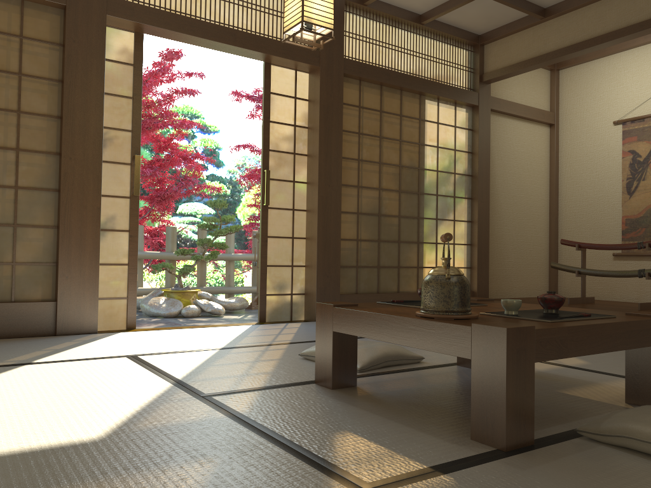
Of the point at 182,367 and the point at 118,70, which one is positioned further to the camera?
the point at 118,70

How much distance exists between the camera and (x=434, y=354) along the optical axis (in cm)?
323

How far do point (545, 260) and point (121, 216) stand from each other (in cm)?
493

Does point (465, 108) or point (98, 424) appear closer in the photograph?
point (98, 424)

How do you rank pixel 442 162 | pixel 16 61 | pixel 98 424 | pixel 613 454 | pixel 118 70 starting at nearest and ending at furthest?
1. pixel 613 454
2. pixel 98 424
3. pixel 16 61
4. pixel 118 70
5. pixel 442 162

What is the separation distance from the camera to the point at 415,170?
5.67 meters

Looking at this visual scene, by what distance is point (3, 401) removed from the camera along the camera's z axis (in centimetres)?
205

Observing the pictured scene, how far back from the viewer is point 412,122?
566 centimetres

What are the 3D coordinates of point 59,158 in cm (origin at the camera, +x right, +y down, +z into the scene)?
(-182, -58, 385)

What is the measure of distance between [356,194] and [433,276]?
132 inches

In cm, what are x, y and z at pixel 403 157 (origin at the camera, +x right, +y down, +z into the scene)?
(77, -85, 559)

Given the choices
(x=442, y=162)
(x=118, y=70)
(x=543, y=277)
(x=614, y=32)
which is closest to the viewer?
(x=118, y=70)

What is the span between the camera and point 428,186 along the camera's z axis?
577cm

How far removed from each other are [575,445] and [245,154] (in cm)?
1019

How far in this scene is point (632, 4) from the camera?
4.80 metres

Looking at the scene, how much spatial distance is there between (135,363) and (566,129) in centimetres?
587

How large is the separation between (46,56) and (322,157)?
2234 millimetres

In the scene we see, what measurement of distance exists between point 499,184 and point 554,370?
12.7ft

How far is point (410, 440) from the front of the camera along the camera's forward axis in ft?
5.51

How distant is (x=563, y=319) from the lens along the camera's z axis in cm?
191

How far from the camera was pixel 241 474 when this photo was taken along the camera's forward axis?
1.39 metres

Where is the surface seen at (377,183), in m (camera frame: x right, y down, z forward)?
(0.50, -0.57, 5.40)

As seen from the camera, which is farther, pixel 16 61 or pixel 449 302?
pixel 16 61
